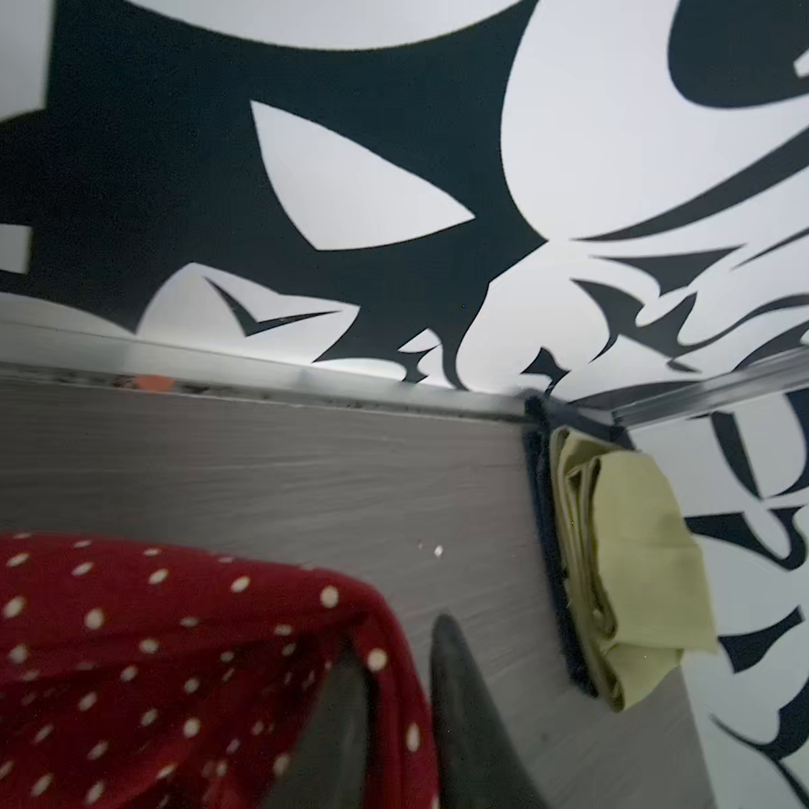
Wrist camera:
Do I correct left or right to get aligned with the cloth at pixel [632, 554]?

Right

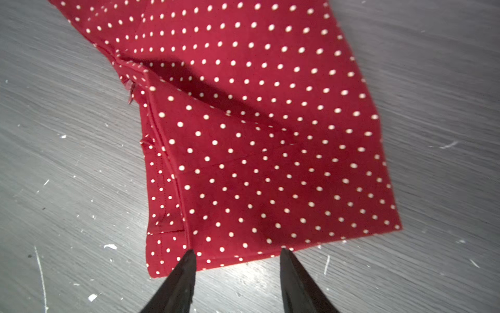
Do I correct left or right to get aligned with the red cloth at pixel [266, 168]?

Right

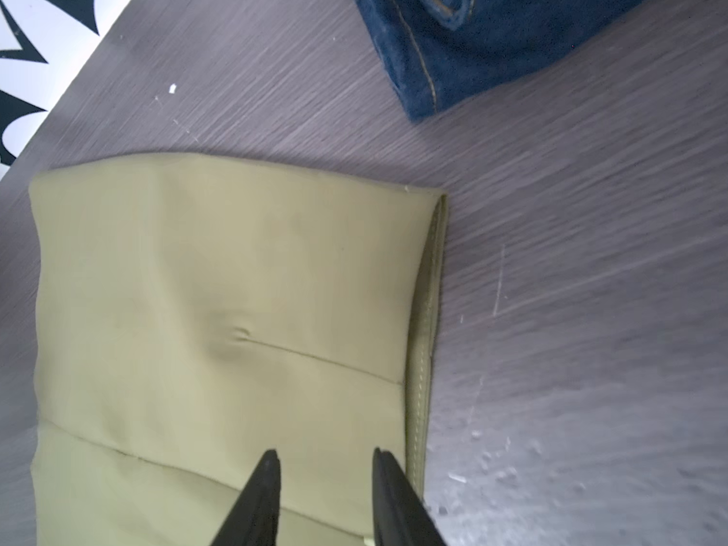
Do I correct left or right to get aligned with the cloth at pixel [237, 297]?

Left

